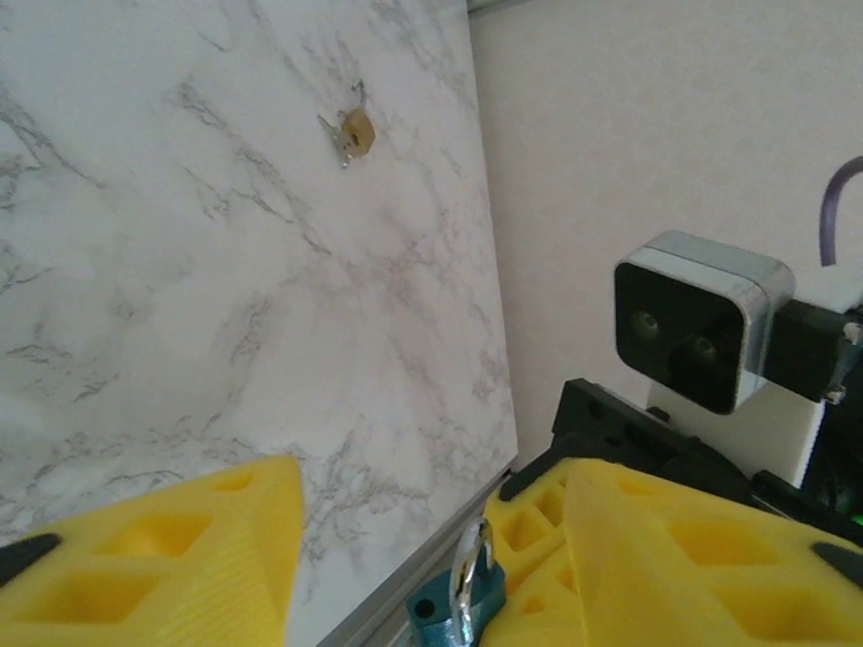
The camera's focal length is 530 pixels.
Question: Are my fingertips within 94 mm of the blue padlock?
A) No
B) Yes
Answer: B

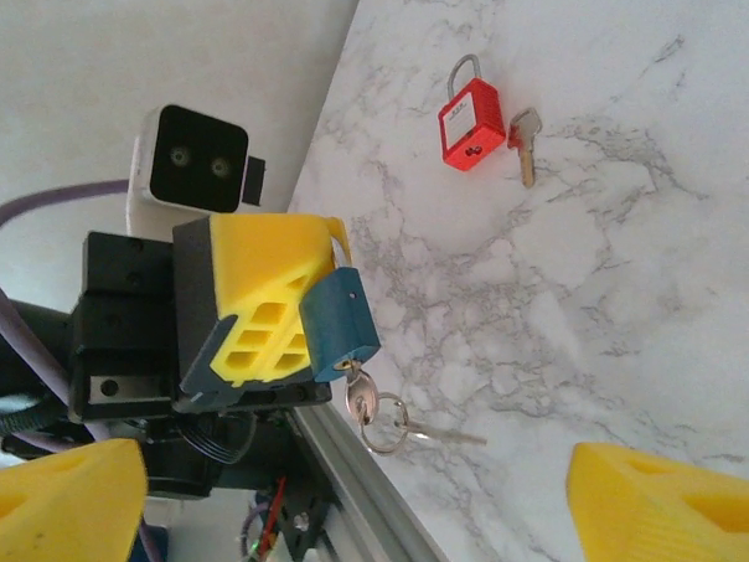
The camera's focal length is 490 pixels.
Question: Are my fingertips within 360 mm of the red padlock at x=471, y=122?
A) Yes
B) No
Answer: A

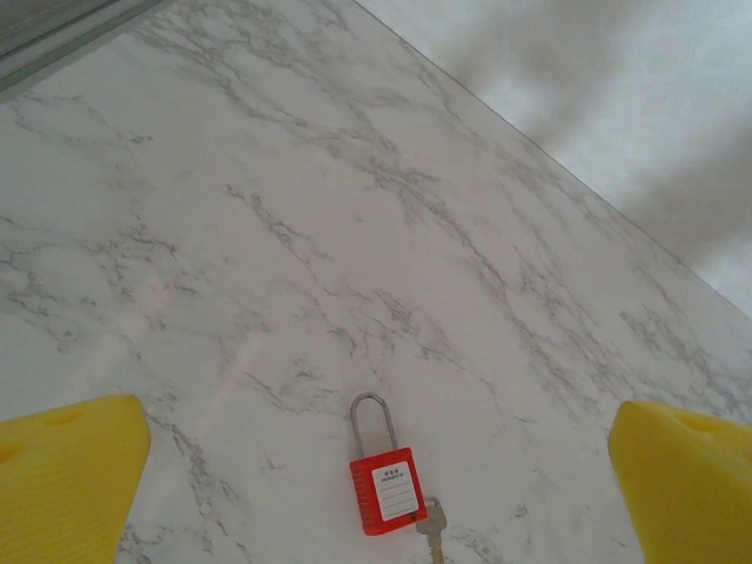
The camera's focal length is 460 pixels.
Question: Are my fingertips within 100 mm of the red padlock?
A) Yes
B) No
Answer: B

